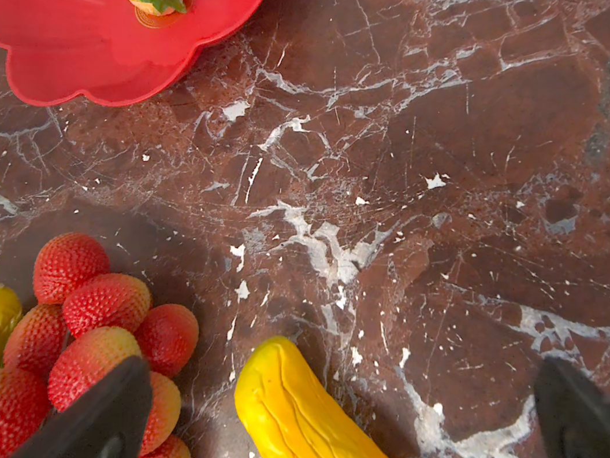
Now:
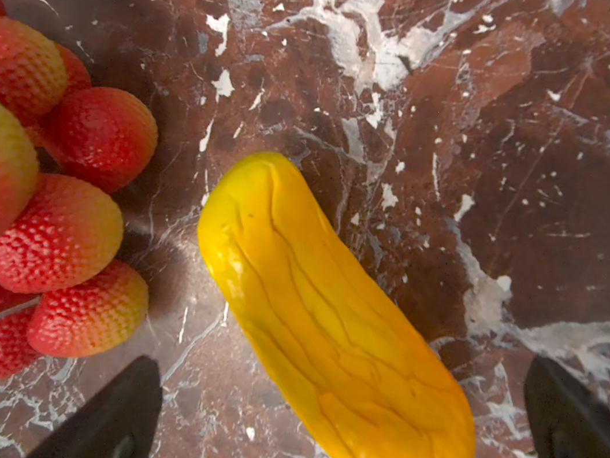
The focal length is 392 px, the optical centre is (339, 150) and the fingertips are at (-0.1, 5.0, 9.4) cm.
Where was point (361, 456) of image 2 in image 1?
out of view
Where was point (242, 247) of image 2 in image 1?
[265, 404]
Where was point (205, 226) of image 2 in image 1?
[241, 392]
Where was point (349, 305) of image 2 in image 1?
[335, 437]
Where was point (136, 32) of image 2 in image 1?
[183, 261]
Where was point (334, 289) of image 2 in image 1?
[325, 427]
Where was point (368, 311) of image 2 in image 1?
[348, 440]
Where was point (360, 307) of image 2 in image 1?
[343, 438]
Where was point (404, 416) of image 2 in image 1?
out of view
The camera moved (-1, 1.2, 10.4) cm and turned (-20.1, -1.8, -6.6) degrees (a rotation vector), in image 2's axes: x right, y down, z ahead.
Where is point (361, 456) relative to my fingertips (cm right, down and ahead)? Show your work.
Match in image 1: out of view, so can't triangulate
Depth: about 11.2 cm
Right of the camera: about 0.7 cm
Down from the camera: about 8.2 cm
Offset = (right, down, depth) - fingertips = (0.7, 8.2, 11.2) - (-0.1, 5.0, 9.4) = (0.8, 3.2, 1.8) cm
Between the fingers? no
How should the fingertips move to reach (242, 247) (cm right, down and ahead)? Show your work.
Match in image 1: (265, 404)
Lens distortion: small
Corrected for the turn = (265, 404) rotated by (20.1, 1.8, 6.6) degrees = (270, 231)
Disparity in x = 270 - 242 = 28 px
Pixels from centre = 270 - 339 = -69 px
Depth = (focal length * move right - pixels from centre * move ahead) / disparity = (392 * (-1) - (-69) * 10.4) / 28 = (-392 - (-717.6)) / 28 = 325.6 / 28 = 11.6 cm
Right of the camera: about -2.9 cm
Down from the camera: about 2.7 cm
Offset = (right, down, depth) - fingertips = (-2.9, 2.7, 11.6) - (-0.1, 5.0, 9.4) = (-2.8, -2.3, 2.2) cm
Between the fingers? no
